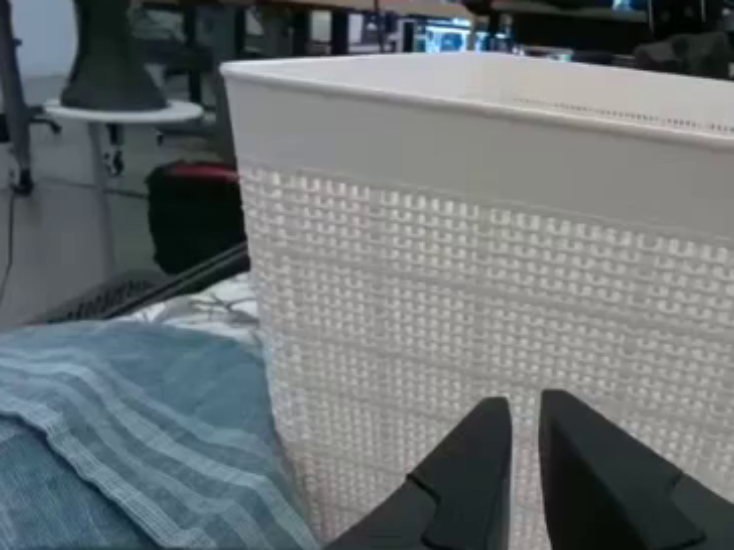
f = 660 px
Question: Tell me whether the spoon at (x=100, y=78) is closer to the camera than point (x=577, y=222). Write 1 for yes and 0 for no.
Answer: This photo doesn't show any spoon.

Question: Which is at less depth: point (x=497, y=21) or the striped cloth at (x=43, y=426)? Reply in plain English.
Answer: For point (x=497, y=21) versus the striped cloth at (x=43, y=426), closer to the camera is the striped cloth at (x=43, y=426).

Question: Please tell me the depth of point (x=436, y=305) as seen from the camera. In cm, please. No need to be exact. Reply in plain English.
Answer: Seen from the camera, point (x=436, y=305) lies at a depth of 19 cm.

